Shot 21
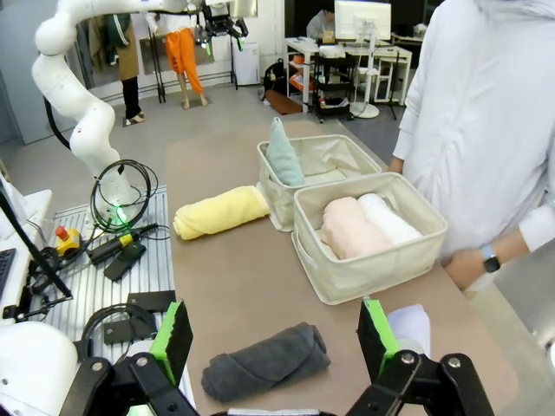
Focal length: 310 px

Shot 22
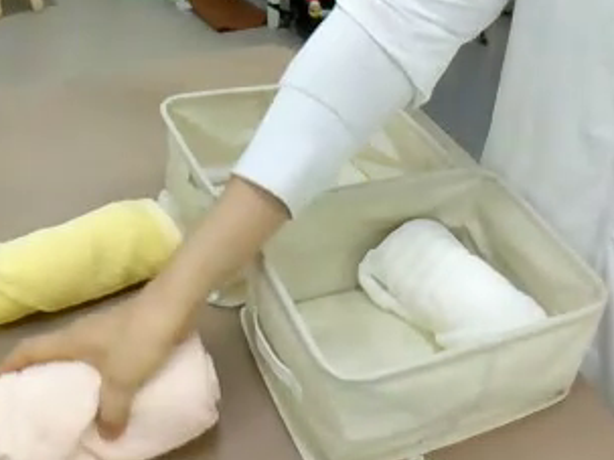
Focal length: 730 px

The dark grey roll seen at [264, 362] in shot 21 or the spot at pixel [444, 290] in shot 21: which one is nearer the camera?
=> the dark grey roll seen at [264, 362] in shot 21
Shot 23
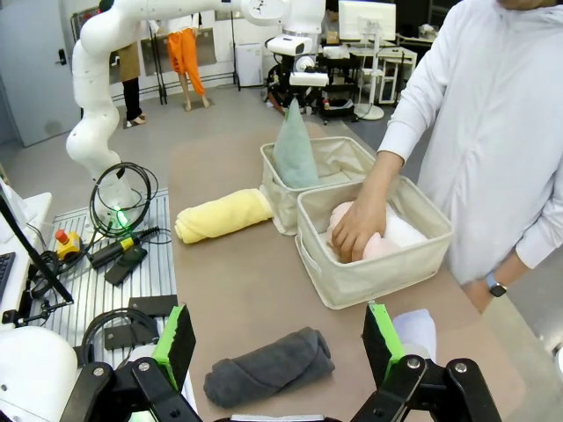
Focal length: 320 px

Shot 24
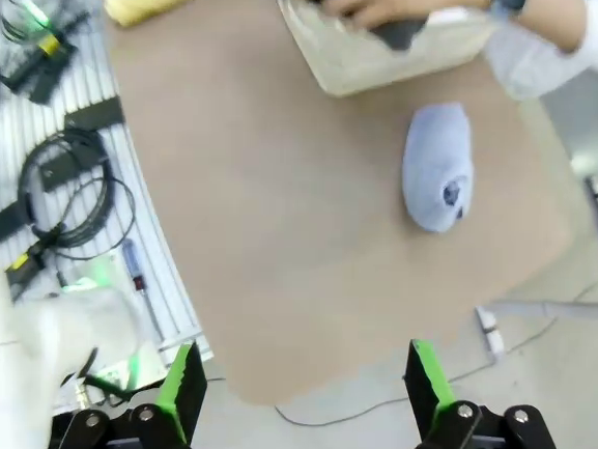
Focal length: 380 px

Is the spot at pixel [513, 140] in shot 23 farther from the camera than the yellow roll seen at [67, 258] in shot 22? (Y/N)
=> N
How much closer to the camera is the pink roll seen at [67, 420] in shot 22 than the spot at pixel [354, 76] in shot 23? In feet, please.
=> 9 feet
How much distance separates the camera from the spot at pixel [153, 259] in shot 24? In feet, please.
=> approximately 2 feet
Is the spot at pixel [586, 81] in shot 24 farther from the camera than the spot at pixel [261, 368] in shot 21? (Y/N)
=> Y
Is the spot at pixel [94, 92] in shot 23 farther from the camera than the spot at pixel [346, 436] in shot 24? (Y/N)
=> N
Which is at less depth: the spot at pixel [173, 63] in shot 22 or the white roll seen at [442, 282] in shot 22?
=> the white roll seen at [442, 282] in shot 22
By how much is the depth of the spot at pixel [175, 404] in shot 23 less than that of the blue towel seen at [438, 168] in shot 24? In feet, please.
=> 1 foot
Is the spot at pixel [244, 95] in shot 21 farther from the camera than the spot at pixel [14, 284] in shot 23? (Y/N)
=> Y
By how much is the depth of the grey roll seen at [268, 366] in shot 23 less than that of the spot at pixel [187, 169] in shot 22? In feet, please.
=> 1 foot
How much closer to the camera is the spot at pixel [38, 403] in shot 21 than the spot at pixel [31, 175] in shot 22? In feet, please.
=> 2 feet
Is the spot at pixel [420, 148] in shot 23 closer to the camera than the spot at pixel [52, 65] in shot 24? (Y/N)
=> N
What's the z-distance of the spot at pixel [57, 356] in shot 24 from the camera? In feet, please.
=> approximately 1 foot
